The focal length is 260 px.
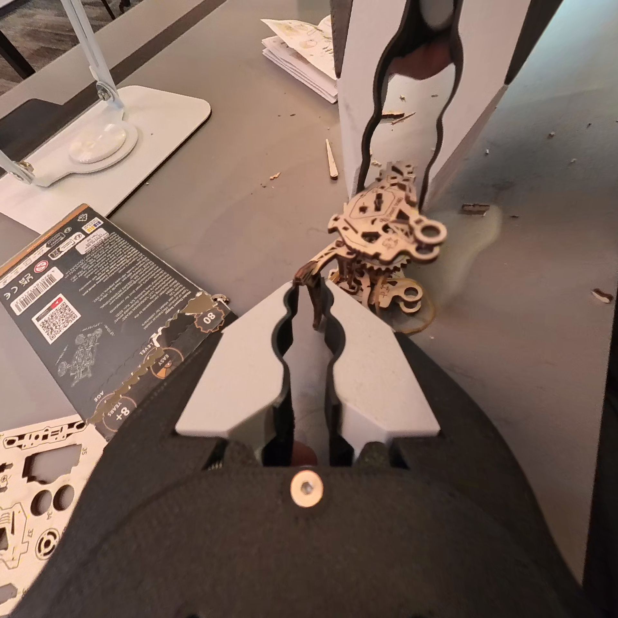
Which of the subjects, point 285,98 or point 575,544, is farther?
point 285,98

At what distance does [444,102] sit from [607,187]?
6.29 inches

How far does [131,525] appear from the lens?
0.146ft

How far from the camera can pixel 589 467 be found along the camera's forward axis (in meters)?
0.128

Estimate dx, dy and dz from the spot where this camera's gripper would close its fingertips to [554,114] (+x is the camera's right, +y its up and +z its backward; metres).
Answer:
(0.220, 0.159, -0.082)

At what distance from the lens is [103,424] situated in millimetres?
137

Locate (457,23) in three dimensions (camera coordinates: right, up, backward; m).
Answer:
(0.064, 0.123, -0.112)

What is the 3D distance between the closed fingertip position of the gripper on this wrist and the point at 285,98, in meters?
0.267

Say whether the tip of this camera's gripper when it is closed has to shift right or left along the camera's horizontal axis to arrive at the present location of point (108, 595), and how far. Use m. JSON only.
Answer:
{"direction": "left", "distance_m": 0.029}

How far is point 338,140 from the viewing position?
25.5 centimetres

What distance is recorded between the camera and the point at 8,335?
0.203 metres

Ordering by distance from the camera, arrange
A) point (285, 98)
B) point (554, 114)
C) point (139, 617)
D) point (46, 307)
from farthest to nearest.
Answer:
point (285, 98) → point (554, 114) → point (46, 307) → point (139, 617)

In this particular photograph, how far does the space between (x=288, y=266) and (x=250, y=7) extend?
19.82 inches

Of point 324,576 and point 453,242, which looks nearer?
point 324,576

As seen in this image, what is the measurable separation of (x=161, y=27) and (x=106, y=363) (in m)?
0.575

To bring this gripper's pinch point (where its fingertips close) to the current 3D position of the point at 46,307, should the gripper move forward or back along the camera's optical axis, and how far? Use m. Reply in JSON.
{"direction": "forward", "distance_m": 0.025}

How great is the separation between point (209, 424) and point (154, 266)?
15.4cm

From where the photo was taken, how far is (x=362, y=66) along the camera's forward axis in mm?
129

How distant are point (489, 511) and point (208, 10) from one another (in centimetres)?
68.3

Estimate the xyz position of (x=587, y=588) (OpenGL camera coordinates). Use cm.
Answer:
(12.1, -12.2, -11.3)

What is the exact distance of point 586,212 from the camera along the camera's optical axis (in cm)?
18.8

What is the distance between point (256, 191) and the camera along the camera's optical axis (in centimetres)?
23.8

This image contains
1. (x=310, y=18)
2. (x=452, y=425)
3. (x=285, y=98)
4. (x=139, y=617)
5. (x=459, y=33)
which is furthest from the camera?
(x=310, y=18)

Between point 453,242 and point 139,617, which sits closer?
point 139,617

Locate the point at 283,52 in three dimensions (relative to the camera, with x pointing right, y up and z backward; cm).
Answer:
(-3.1, 31.3, -31.7)

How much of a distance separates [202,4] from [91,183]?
0.434 meters

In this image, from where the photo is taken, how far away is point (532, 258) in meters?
0.178
